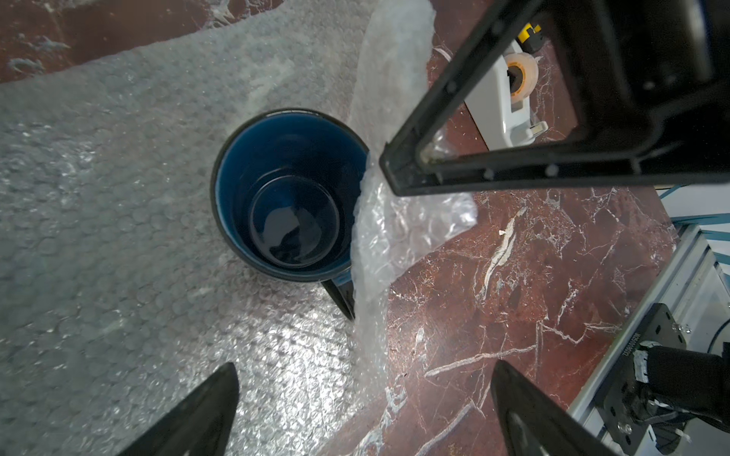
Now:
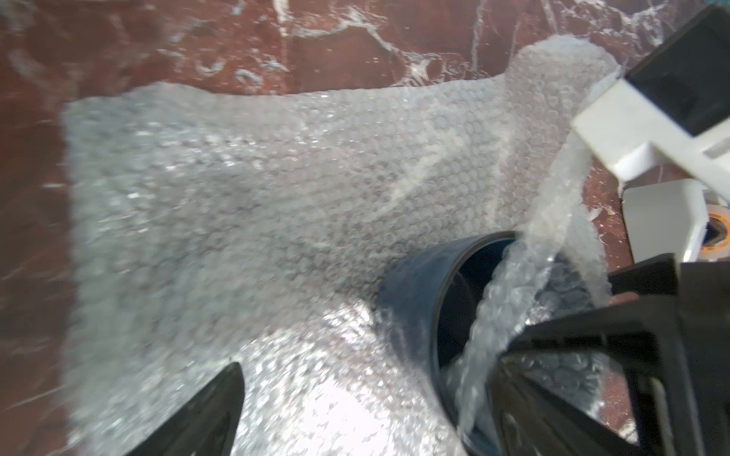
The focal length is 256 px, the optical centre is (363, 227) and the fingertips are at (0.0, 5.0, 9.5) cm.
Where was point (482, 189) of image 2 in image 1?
[318, 104]
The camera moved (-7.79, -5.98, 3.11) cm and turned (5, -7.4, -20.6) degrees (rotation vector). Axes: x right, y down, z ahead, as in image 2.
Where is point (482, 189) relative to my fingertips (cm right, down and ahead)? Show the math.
Match in image 1: (318, 104)
Lens distortion: small
Without the rotation = (318, 104) rotated by (-5, 7.4, 20.6) degrees = (392, 129)
Disparity in x = 392 − 482 = -90 px
Pixels from centre = 392 − 363 = 29 px
Depth = (focal length × move right − pixels from centre × move ahead) ÷ disparity = (256 × (-7.79) − 29 × 3.11) ÷ (-90) = (-1994.24 − 90.19) ÷ (-90) = -2084.43 ÷ (-90) = 23.2 cm
Right of the camera ≈ 10.7 cm
Down from the camera ≈ -3.2 cm
Offset = (right, down, depth) − fingertips = (10.7, -3.2, 23.2) − (0.0, 5.0, 9.5) = (10.7, -8.2, 13.7) cm
Would closing now pinch that exact spot? no
